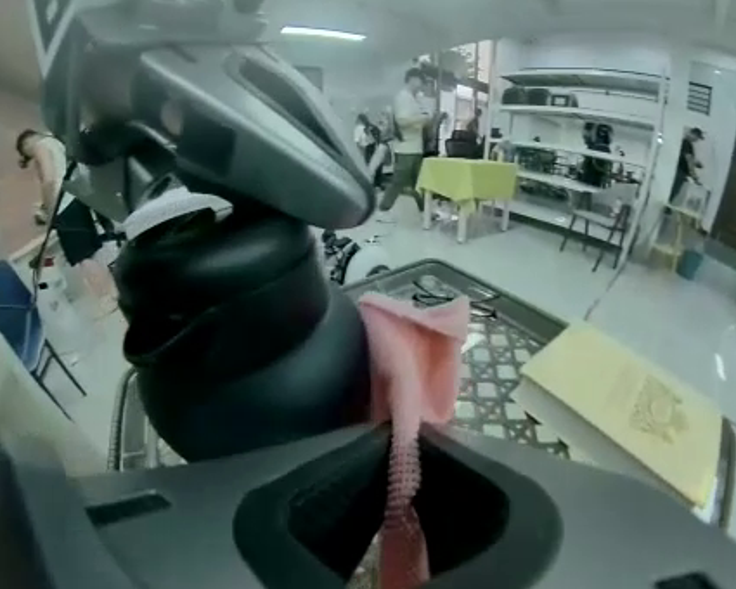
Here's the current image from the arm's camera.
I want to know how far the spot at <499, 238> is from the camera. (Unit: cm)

245.6cm

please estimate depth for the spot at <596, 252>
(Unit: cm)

208.7cm

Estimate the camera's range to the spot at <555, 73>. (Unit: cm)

180.9cm

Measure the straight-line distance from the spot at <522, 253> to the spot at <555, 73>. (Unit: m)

2.023m

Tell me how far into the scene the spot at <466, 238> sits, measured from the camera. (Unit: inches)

97.5in

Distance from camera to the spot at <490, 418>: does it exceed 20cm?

Yep

